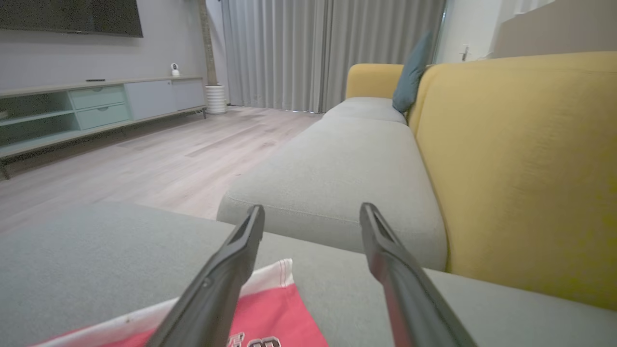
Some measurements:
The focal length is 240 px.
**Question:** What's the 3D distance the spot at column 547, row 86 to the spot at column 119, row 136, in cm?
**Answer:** Approximately 288.9 centimetres

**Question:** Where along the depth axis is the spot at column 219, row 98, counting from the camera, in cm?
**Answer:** Approximately 319.2 centimetres

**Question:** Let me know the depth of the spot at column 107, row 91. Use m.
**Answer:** Approximately 1.850 metres

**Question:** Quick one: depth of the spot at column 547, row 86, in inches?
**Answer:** Approximately 12.9 inches

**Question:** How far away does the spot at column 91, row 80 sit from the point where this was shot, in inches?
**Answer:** Approximately 75.8 inches

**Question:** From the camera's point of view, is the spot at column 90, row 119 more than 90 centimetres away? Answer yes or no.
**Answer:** Yes

